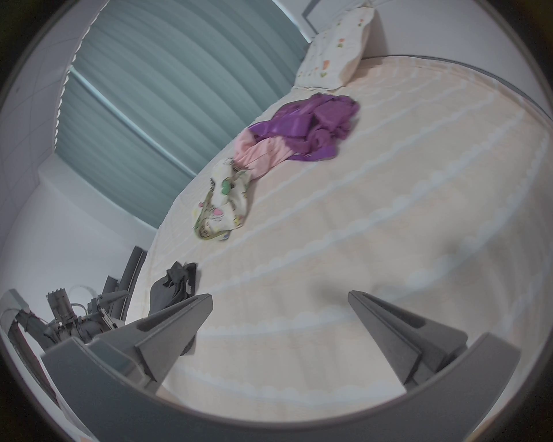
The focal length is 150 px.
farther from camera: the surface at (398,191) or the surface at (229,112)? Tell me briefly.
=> The surface at (229,112) sits farther back.
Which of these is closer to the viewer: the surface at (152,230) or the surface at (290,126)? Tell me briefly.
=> The surface at (290,126) is in front.
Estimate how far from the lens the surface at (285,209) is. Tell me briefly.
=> 24.3 cm or so.
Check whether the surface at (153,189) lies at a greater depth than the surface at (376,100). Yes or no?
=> yes
